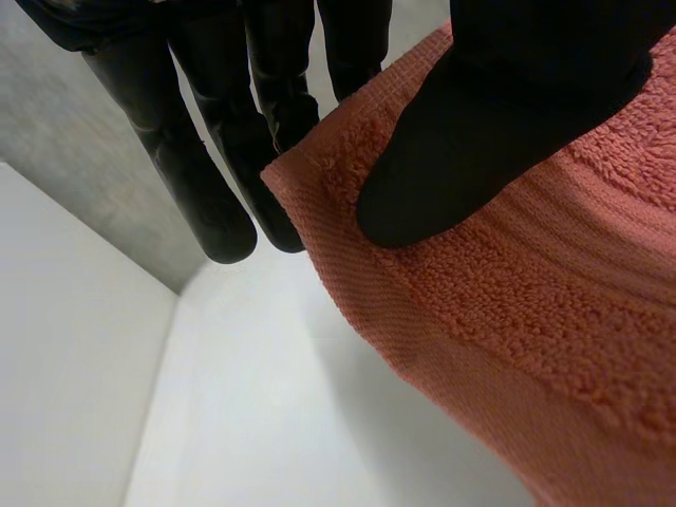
point (267,288) or point (30,62) nearer to camera
=> Point (267,288)
When you look at this photo, can you tell me which of the two, point (409,40) or point (246,452), is positioned farther away from the camera that took it?
=> Point (409,40)
farther from camera: point (358,457) than point (134,211)?
=> No
If I drew a straight line from point (30,62) to point (358,457), how long would it be?
=> 57.0 cm
Report the point-to-point distance between point (134,211) and point (267,288).
=> 29.7 cm
